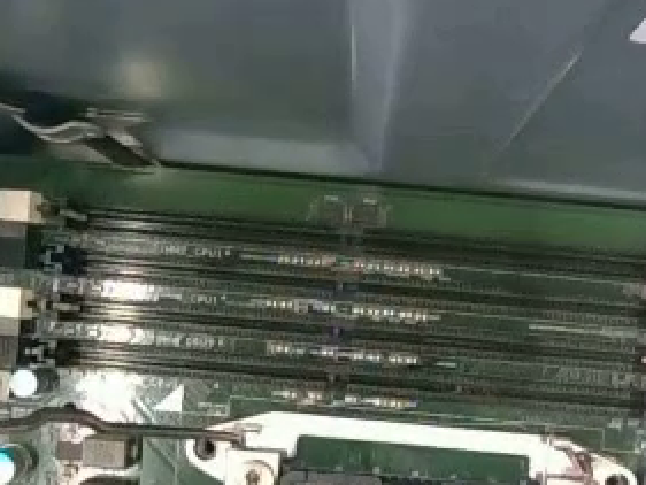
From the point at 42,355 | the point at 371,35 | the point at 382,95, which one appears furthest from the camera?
the point at 42,355

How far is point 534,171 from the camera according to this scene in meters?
0.189

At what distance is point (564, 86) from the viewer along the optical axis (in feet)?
0.423

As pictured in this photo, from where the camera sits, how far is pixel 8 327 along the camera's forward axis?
0.194 meters

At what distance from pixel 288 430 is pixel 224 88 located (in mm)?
82

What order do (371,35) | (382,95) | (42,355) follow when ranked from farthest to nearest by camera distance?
(42,355) → (382,95) → (371,35)

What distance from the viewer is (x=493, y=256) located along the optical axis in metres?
0.206

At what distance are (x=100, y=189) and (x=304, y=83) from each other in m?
0.082

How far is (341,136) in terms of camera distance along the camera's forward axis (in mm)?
178

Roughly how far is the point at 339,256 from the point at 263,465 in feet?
0.164

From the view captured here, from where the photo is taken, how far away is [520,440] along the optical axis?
0.661 ft

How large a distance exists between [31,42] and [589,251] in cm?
12.4

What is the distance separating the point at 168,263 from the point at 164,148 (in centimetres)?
2.6

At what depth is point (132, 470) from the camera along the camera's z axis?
8.09 inches

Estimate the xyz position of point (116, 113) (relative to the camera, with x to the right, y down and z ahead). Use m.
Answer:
(-0.041, -0.025, 0.190)

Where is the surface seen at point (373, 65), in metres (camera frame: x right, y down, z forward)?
(0.007, -0.024, 0.131)

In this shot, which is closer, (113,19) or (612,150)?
(113,19)

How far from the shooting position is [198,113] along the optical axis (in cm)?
18.1

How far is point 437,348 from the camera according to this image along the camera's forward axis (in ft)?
0.670

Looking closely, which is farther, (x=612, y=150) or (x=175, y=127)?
(x=175, y=127)

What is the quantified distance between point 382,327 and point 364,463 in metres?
0.031

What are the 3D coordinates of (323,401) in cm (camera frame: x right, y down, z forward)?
(0.0, 3.6, 20.5)

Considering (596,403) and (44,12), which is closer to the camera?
(44,12)
